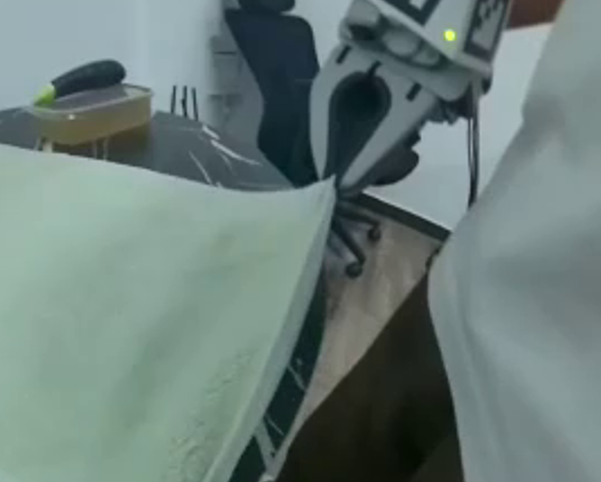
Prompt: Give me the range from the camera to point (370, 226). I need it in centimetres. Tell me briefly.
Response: Looking through the camera, point (370, 226) is about 190.4 cm away.

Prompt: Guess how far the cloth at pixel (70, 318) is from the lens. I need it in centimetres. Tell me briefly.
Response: In camera coordinates, the cloth at pixel (70, 318) has a depth of 17.1 cm.

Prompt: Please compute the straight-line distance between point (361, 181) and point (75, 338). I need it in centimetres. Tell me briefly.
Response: distance from point (361, 181) to point (75, 338) is roughly 23.1 cm

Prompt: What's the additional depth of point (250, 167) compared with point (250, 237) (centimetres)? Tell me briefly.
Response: Measured from the camera, point (250, 167) sits behind point (250, 237) by 13.4 cm.

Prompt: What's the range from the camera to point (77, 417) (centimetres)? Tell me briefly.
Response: Point (77, 417) sits 12.5 cm from the camera.

